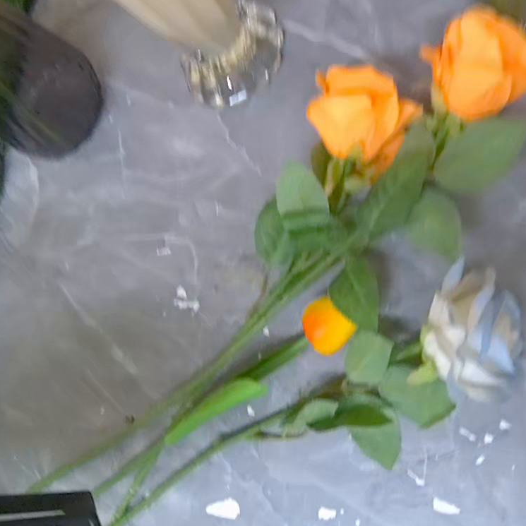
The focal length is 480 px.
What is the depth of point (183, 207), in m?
0.412
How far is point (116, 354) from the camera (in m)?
0.405
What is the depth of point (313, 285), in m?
0.366
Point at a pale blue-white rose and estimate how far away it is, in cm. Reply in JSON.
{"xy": [469, 337], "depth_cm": 28.7}
